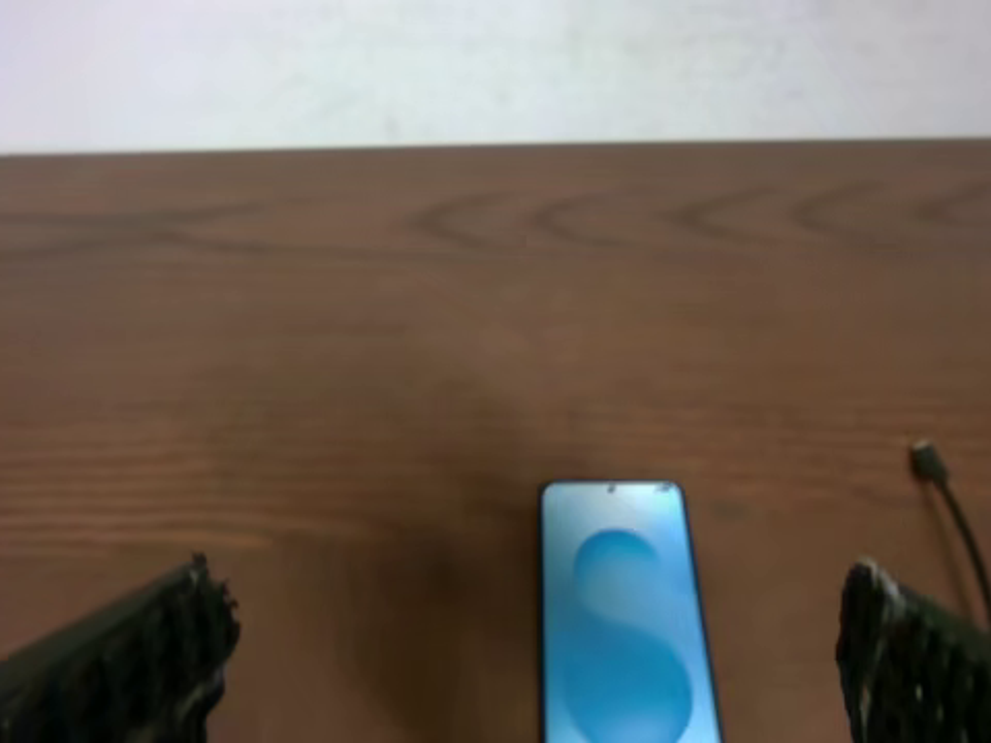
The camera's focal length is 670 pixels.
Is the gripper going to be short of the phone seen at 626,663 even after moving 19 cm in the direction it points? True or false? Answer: false
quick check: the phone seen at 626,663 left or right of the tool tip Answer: right
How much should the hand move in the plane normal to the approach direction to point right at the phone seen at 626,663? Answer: right 3.8 cm and down 17.3 cm
